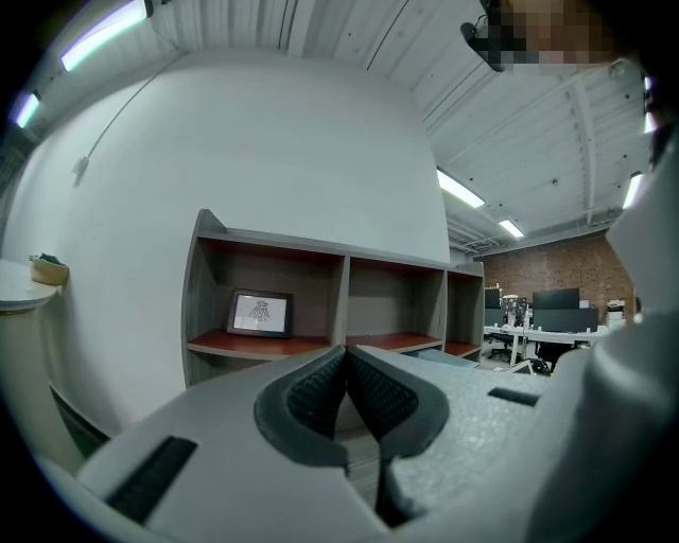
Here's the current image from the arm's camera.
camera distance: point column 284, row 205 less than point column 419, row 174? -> yes
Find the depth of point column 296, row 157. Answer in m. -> Point column 296, row 157 is at a depth of 0.460 meters.
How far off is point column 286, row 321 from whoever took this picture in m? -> Along the camera's viewing axis, point column 286, row 321 is 0.367 meters out.
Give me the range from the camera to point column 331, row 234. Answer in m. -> The estimated depth of point column 331, row 234 from the camera is 0.466 meters.
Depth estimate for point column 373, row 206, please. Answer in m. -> Relative to the camera, point column 373, row 206 sits at a depth of 0.529 meters.
